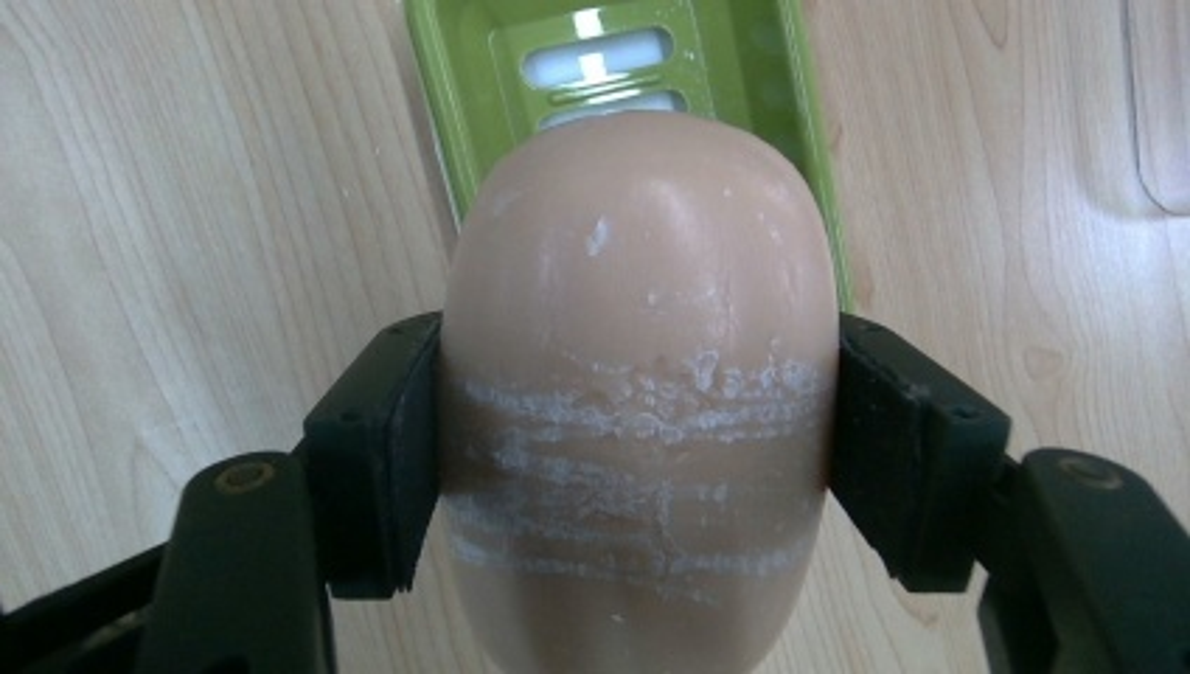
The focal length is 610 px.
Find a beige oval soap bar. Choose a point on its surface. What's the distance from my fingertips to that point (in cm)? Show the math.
Where the fingertips would meet: pixel (641, 383), depth ≈ 11.2 cm
Beige oval soap bar: pixel (641, 315), depth ≈ 7.4 cm
Ahead = object depth - fingertip depth = 7.4 - 11.2 = -3.8 cm
Right of the fingertips ≈ -0.3 cm
Down from the fingertips ≈ -1.1 cm
Straight-line distance = √(ahead² + right² + down²) = √((-3.8)² + (-0.3)² + (-1.1)²) = 4.0 cm
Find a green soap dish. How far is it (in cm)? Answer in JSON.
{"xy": [531, 63], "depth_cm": 16.6}
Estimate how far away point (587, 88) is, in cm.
16.9
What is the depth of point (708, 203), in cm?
7.5
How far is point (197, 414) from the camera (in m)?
0.171
